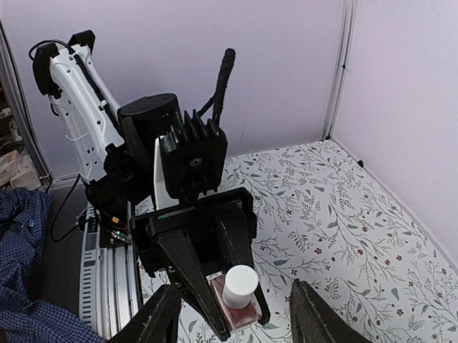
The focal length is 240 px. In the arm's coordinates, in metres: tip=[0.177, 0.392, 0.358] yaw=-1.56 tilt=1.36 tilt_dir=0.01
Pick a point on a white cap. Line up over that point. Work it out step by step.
White cap: pixel (240, 280)
Spot straight below the gripper: (232, 320)
Gap right in the image ≈ 0.003 m
Gap up in the image ≈ 0.009 m
Image right, in the arm's axes = (cos(yaw), sin(yaw)) = (cos(-1.56), sin(-1.56)) = (0.011, -1.000)
Image up, in the arm's axes = (-sin(yaw), cos(yaw)) = (1.000, 0.011)
Move = gap right * image right + gap up * image up = 0.003 * (0.011, -1.000) + 0.009 * (1.000, 0.011) = (0.009, -0.003) m
New position = tip + move = (0.177, 0.392) + (0.009, -0.003) = (0.186, 0.389) m
Distance to move = sqrt(0.009^2 + (-0.003)^2) = 0.009 m
Lined up before moving (within 0.02 m)? 0.009 < 0.02, so yes
